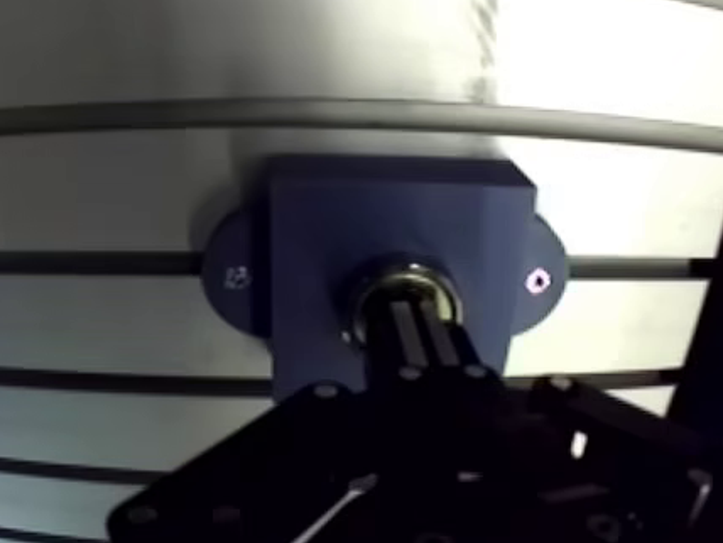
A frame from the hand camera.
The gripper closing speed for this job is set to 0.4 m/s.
### closer to camera: the spot at pixel (105, 406) or the bearing seen at (401, 268)?
That would be the bearing seen at (401, 268).

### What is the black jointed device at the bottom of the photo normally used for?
Gripping and moving objects

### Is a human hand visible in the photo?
No

### What is the distance between the camera and the spot at pixel (0, 384)?
Estimated at 8.8 inches.

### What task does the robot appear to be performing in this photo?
Handling a metal ring at a block's opening

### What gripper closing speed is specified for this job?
The specified gripper closing speed is 0.4 m/s.

